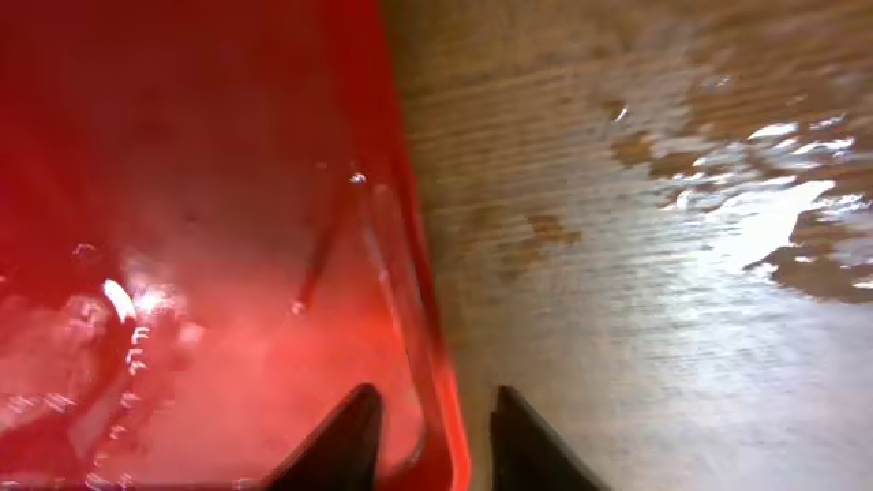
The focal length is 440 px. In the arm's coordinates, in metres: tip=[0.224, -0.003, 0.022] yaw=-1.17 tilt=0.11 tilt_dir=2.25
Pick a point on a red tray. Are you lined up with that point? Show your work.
Red tray: at (216, 292)
Going straight down, the gripper lands at: (444, 318)
Gap right in the picture ≈ -0.068 m
Gap up in the picture ≈ 0.004 m
Picture right, in the arm's axes = (cos(yaw), sin(yaw)) = (cos(-1.17), sin(-1.17)) = (0.390, -0.921)
Picture up, in the arm's axes = (-sin(yaw), cos(yaw)) = (0.921, 0.390)
Move = gap right * picture right + gap up * picture up = -0.068 * (0.390, -0.921) + 0.004 * (0.921, 0.390) = (-0.023, 0.064) m
Goal = tip + move = (0.224, -0.003) + (-0.023, 0.064) = (0.201, 0.061) m
Distance to move = sqrt((-0.023)^2 + 0.064^2) = 0.068 m
Lined up (within 0.02 m)? 0.068 >= 0.02, so no
